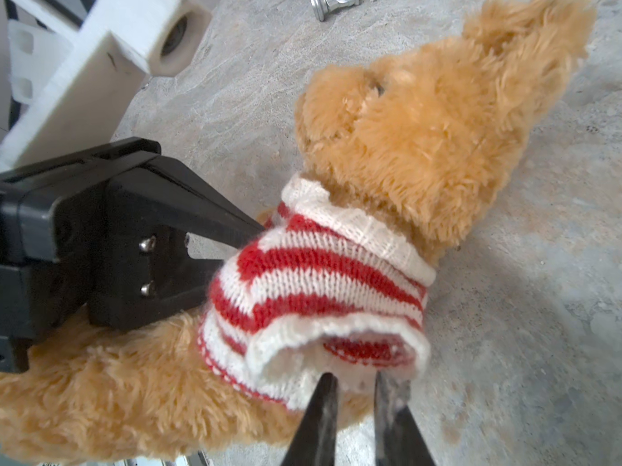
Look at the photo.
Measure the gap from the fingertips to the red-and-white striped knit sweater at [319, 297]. 0.027 m
